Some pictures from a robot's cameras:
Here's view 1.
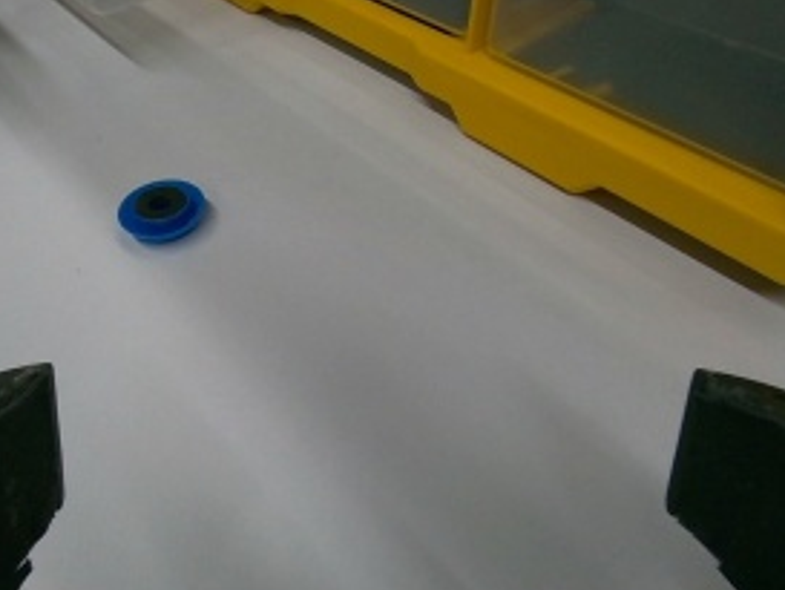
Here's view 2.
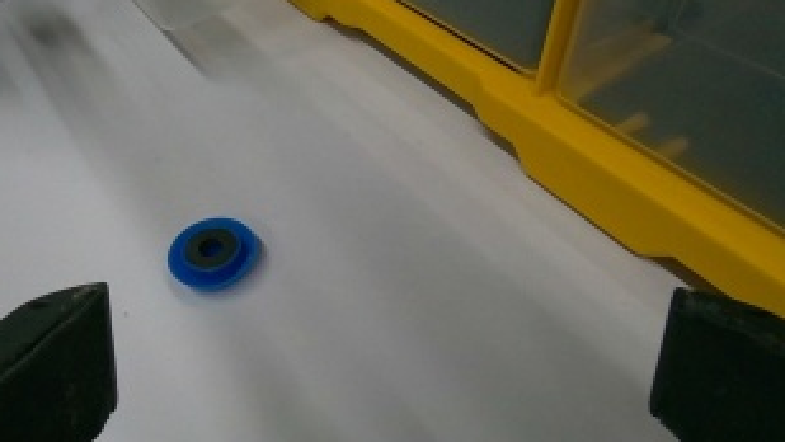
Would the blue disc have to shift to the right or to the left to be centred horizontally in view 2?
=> Right.
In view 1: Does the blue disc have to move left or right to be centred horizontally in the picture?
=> Right.
